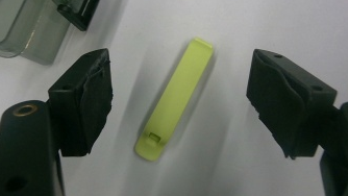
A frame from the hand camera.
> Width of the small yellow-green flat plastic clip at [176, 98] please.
14 mm
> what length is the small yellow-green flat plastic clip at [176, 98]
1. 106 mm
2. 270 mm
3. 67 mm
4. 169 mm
3.
